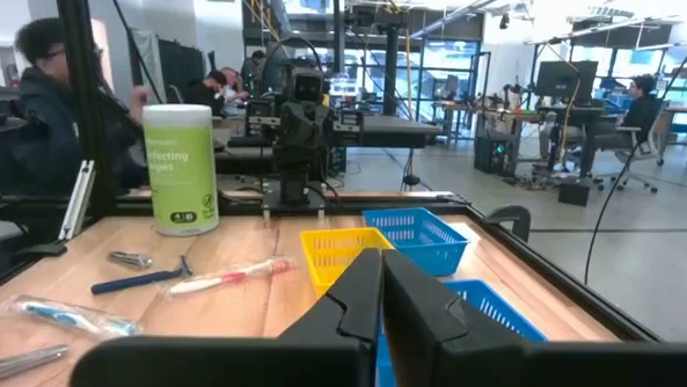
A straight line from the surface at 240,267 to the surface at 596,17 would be 5.95 m long.
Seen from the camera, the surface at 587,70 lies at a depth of 4.03 m.
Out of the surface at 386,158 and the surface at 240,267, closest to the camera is the surface at 240,267.
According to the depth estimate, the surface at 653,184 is 4.68 m from the camera.
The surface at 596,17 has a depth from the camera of 4.78 m.
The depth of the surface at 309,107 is 0.60 m.
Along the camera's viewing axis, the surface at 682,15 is 4.73 m out.
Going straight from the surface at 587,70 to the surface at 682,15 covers 2.05 m.
